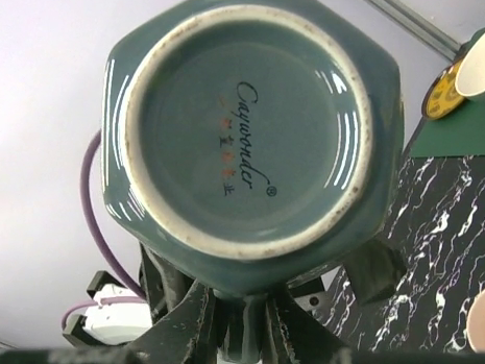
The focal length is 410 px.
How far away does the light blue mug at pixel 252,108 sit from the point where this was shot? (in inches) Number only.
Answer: 3.1
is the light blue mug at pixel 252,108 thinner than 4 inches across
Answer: Yes
